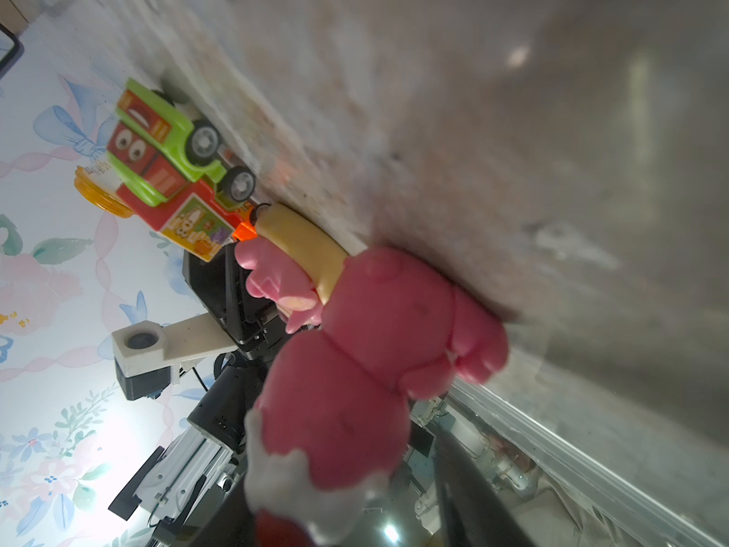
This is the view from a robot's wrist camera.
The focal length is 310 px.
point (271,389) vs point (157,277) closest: Point (271,389)
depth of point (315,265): 12.3 cm
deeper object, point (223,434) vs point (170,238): Point (223,434)
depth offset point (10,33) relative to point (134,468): -54.6 cm
